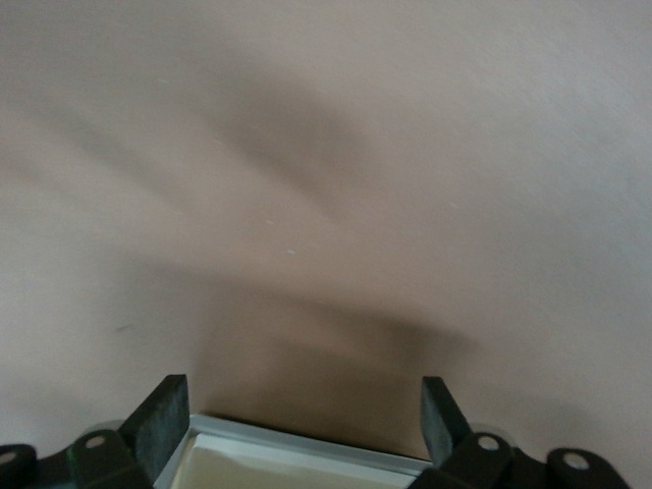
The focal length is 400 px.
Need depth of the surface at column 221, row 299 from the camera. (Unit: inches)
around 11.9 in
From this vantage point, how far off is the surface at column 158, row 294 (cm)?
around 30.8 cm
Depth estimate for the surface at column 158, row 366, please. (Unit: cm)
around 35.6 cm
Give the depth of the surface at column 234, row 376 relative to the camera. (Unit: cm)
around 35.2 cm
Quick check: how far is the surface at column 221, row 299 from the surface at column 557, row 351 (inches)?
around 10.2 in
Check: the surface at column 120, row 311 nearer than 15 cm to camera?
nope
